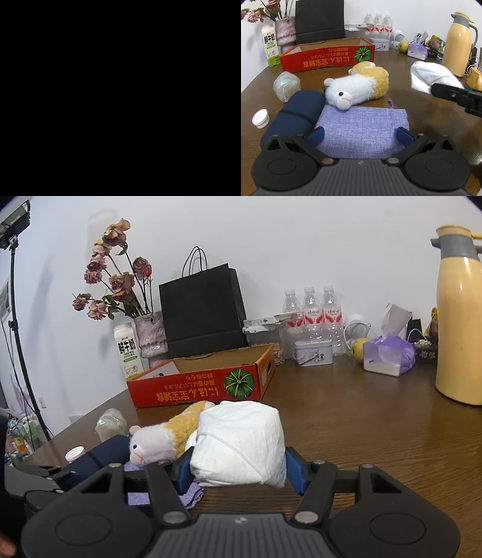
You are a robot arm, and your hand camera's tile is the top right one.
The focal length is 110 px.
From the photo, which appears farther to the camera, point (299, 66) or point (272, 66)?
point (272, 66)

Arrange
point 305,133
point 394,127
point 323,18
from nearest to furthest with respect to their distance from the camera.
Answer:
point 305,133 < point 394,127 < point 323,18

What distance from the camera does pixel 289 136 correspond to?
119 mm

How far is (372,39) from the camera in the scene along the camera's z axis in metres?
0.56

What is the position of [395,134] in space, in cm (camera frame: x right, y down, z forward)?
(4.9, 4.8, 14.8)

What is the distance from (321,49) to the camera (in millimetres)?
311

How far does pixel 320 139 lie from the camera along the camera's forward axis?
0.12m

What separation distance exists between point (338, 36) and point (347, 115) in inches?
19.16

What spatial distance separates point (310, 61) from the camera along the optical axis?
0.33 meters

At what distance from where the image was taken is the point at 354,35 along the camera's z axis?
1.748 ft

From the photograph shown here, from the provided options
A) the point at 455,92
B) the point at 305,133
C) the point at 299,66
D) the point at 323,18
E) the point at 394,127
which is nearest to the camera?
the point at 455,92

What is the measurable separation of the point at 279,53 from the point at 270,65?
0.290 ft

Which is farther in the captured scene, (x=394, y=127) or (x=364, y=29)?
(x=364, y=29)

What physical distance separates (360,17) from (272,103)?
2.145 ft

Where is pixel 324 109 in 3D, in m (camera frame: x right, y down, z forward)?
(-0.062, 0.015, 0.186)

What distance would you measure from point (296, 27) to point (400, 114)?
607 mm

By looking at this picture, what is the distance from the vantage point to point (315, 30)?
1.484 feet

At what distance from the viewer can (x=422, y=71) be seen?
14.8 cm

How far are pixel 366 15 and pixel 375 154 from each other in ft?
2.31

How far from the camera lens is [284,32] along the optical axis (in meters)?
0.39

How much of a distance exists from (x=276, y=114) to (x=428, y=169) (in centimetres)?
25.0

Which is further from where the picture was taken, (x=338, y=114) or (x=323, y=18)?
(x=323, y=18)

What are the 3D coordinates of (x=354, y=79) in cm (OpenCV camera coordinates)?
(-1.0, -3.5, 18.2)
